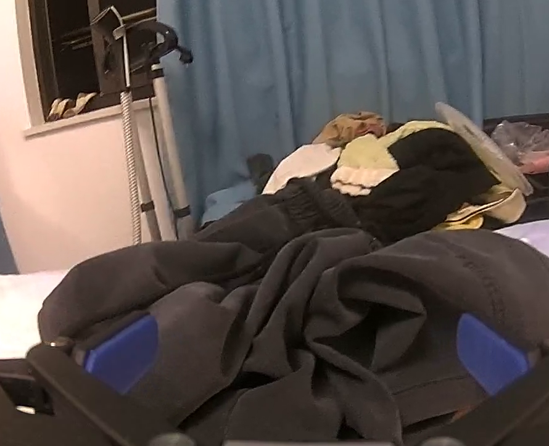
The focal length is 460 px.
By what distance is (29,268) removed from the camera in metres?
1.85

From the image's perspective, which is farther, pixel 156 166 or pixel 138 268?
pixel 156 166

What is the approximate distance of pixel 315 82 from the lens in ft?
4.79

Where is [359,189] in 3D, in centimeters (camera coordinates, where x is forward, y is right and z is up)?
(108.6, 20.3, 7.9)

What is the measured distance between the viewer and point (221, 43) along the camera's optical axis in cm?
141.3

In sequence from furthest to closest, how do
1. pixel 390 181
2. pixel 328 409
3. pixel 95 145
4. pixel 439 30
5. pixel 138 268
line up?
pixel 95 145 > pixel 439 30 > pixel 390 181 > pixel 138 268 > pixel 328 409

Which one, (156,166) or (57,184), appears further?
(57,184)

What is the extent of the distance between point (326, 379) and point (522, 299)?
0.536 ft

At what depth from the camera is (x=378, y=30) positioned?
1.38m

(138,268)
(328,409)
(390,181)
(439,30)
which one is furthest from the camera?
(439,30)

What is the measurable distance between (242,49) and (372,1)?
18.02 inches

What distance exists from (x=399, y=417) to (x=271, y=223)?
0.882 feet

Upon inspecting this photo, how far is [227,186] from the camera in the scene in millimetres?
1564

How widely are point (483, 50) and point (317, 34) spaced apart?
56.5 cm

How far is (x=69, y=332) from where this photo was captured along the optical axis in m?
0.32

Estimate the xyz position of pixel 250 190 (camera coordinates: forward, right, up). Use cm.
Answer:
(147.7, -7.7, 10.5)

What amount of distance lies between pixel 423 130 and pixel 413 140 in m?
0.05

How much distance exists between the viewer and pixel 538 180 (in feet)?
3.77

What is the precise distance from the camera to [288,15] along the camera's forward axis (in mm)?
1399

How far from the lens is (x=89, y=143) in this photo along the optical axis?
5.392 feet

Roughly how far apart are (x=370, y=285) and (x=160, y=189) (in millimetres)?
1198

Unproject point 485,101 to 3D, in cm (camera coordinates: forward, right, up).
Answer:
(142.8, 72.2, 41.7)

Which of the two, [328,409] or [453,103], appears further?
[453,103]
